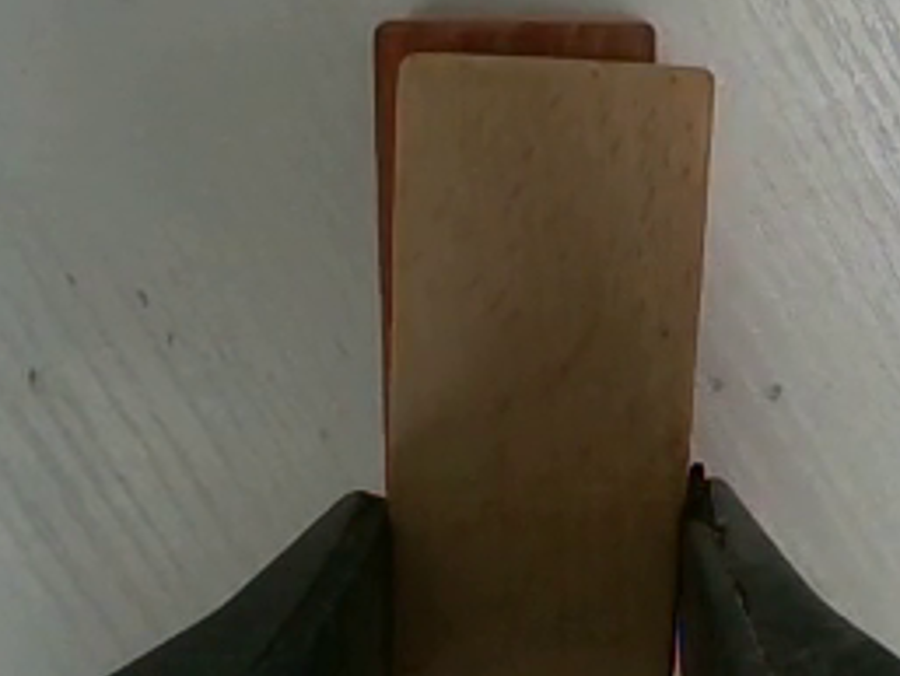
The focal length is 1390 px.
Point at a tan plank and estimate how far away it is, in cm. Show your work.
Position in the image: (555, 173)
Endpoints: (390, 475), (681, 492)
Size in pixels = sqrt((681 - 390)^2 + (492 - 475)^2) = 291 px
True size ≈ 2.9 cm
Depth = focal length * true size / size in pixels = 1390 * 2.9 / 291 = 13.9 cm
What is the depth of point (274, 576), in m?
0.115
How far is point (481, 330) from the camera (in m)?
0.136
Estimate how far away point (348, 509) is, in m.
0.135
